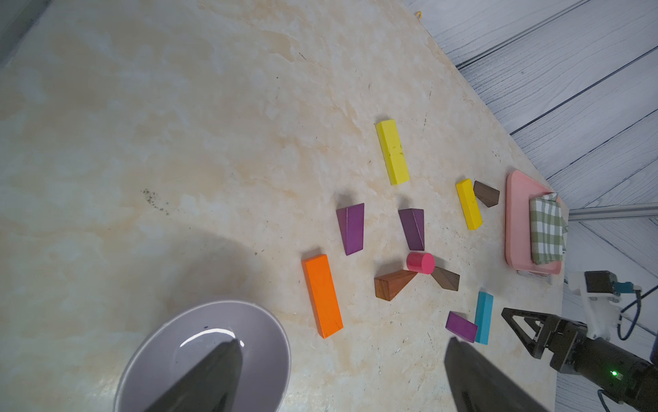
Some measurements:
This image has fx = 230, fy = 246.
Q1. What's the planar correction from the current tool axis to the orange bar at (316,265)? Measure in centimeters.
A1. left 2.4cm, down 8.2cm

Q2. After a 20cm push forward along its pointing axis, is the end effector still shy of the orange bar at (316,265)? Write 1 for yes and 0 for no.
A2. 0

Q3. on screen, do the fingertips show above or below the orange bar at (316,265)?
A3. below

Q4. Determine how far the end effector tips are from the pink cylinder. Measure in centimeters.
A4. 27.8cm

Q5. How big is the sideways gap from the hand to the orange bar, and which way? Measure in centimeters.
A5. left 2.4cm

